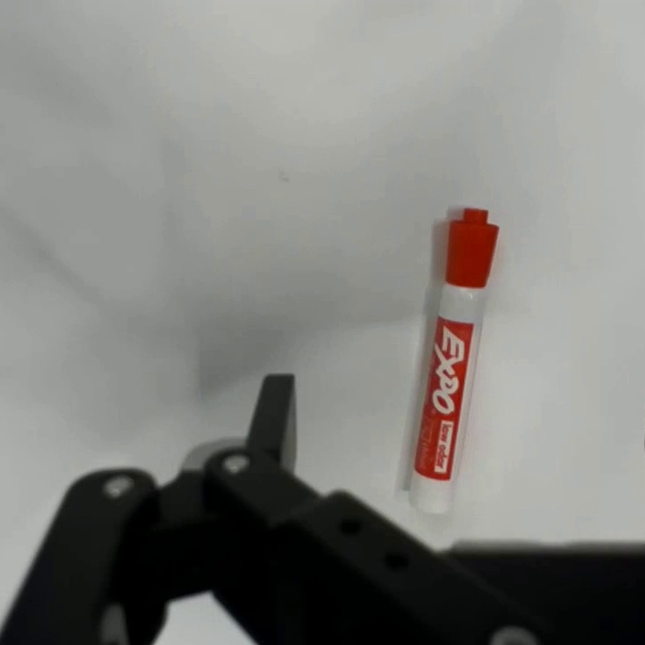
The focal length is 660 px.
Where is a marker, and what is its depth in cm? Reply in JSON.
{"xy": [471, 229], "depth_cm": 24.1}
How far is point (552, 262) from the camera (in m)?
0.259
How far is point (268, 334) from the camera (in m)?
0.257
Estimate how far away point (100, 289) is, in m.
0.247
